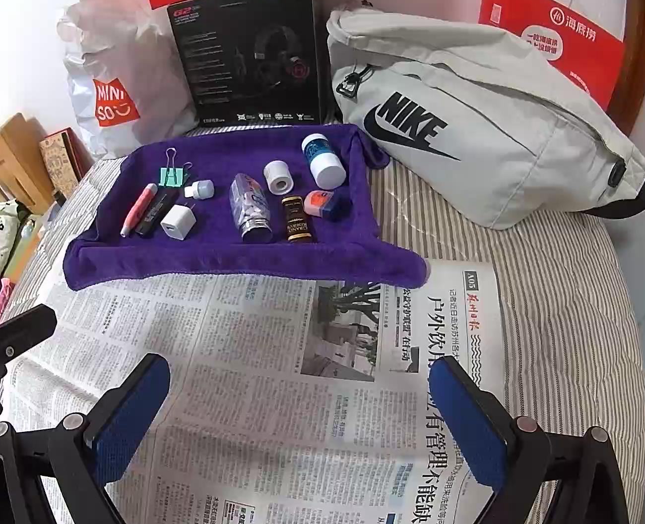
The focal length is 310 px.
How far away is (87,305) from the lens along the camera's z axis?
0.901ft

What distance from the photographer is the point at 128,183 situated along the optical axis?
359mm

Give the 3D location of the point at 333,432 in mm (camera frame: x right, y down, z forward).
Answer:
(10, 127, 202)

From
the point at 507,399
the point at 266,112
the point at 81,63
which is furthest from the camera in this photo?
the point at 266,112

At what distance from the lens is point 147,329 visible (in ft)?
0.853

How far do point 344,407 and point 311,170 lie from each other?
256 mm

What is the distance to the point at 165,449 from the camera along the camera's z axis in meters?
0.183

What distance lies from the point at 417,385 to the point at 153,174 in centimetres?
43.3

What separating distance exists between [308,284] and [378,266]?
6.7 cm

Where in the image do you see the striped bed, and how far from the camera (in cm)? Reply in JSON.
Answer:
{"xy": [557, 289], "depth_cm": 26.9}

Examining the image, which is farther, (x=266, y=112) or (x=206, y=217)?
(x=266, y=112)

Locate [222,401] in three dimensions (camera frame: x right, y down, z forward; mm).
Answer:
(-80, 114, 220)

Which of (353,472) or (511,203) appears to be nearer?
(353,472)

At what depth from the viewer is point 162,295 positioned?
0.925 ft

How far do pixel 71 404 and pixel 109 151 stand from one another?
0.445 m

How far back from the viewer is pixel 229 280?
29.0cm

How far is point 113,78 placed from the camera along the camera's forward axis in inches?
11.45

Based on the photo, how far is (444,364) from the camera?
10.0 centimetres
